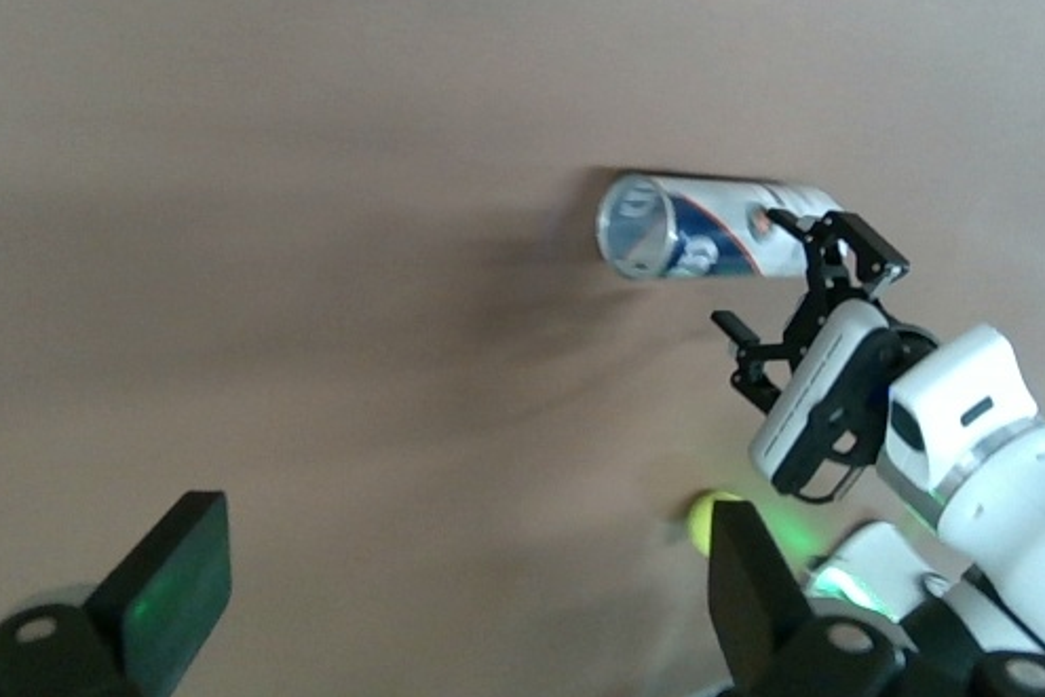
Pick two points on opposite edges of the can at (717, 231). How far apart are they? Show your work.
Actual size ≈ 7.0 cm
Opposite edges: (717, 180), (717, 275)
Size in pixels = 275 − 180 = 95 px
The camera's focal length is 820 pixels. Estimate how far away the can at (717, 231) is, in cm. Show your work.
Distance = focal length × actual size / size in pixels = 820 × 7.0 / 95 = 60.4 cm
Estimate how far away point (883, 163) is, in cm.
76.9
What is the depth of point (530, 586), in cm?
76.5
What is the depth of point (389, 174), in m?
0.506
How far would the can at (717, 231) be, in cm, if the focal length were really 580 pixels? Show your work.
Distance = focal length × actual size / size in pixels = 580 × 7.0 / 95 = 42.7 cm
